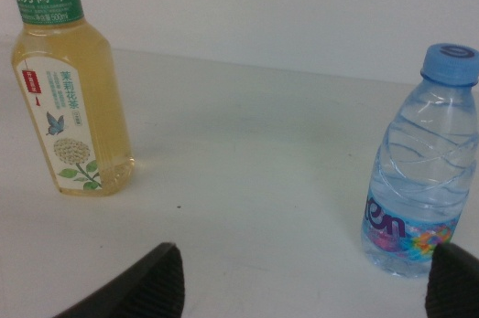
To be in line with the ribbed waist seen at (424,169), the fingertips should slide 7.5 centimeters to the right.
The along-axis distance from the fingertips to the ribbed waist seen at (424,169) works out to 12.9 centimeters.
